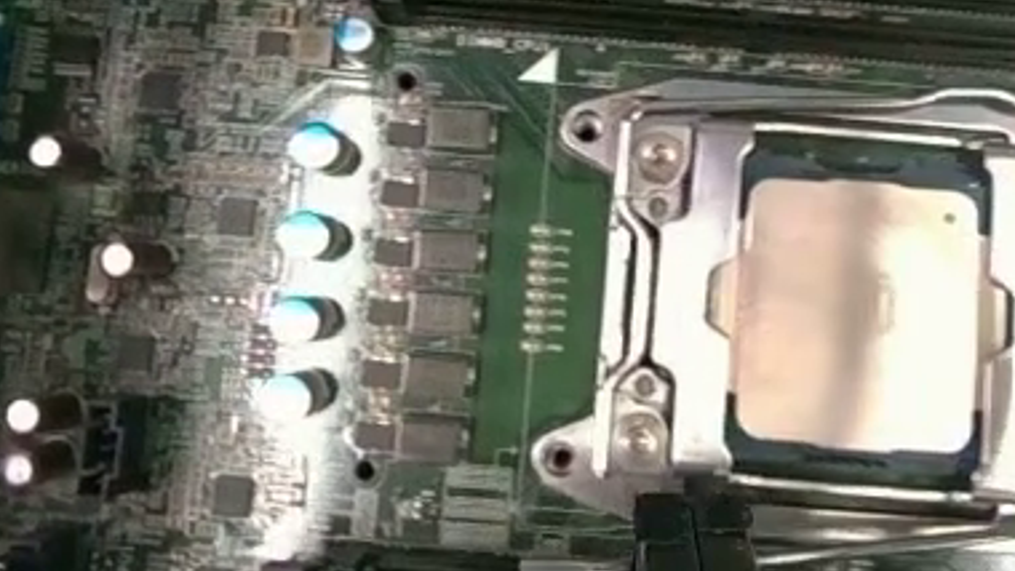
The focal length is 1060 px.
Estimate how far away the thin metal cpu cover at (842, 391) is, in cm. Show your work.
True size ≈ 7.6 cm
Opposite edges: (837, 554), (853, 98)
Apparent size = √((853 - 837)² + (554 - 98)²) = 456 px
Depth = focal length · true size / apparent size = 1060 · 7.6 / 456 = 17.7 cm
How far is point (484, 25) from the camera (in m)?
0.184
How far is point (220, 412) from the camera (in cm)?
17.6
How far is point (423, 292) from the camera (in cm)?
17.7
